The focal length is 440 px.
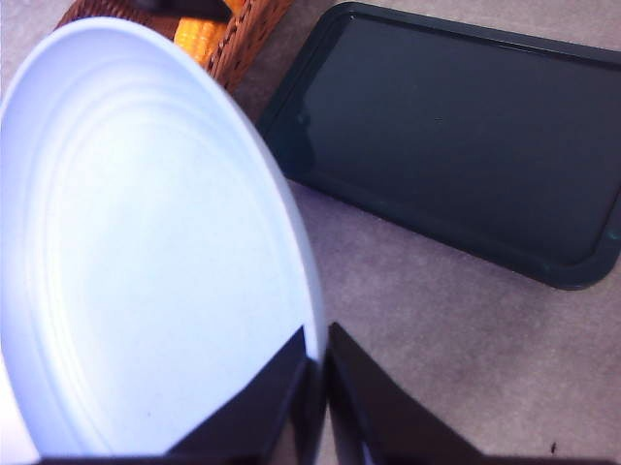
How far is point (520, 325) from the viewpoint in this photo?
0.257m

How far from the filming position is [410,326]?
27.5cm

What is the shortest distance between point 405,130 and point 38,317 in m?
0.253

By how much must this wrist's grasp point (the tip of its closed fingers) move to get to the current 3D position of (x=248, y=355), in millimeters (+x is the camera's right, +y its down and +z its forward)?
(-23, 10, 15)

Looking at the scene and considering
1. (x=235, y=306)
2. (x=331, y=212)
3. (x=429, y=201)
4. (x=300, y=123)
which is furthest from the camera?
(x=300, y=123)

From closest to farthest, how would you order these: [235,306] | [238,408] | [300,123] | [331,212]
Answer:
[238,408] → [235,306] → [331,212] → [300,123]

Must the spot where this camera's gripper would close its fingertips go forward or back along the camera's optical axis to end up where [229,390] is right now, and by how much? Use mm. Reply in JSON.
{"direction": "forward", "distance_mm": 21}

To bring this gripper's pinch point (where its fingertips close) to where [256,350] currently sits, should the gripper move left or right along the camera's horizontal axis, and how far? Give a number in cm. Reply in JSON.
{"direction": "left", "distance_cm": 2.0}

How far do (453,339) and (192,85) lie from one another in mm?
209

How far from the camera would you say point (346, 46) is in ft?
1.187

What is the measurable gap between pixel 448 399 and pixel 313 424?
182mm

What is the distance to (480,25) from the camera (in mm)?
332

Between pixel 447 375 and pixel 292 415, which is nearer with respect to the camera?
pixel 292 415

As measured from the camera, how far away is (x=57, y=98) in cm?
17.0

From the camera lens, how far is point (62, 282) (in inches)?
7.94

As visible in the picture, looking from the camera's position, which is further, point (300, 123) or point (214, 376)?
point (300, 123)

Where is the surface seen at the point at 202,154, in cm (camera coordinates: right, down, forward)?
(-3.9, -2.6, 14.8)

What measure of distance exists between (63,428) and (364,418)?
0.583ft

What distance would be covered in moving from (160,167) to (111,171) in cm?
3.0

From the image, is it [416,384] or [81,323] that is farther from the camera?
[416,384]

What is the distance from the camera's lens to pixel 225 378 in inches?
5.70

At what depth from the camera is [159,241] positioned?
0.540 ft

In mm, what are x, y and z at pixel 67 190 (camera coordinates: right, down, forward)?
(-110, -18, 193)

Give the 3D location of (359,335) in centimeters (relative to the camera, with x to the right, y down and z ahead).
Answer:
(2.7, 6.8, 28.3)

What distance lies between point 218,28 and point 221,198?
0.249 m

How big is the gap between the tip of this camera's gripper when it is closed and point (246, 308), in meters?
0.030

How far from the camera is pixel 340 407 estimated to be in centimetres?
9.3
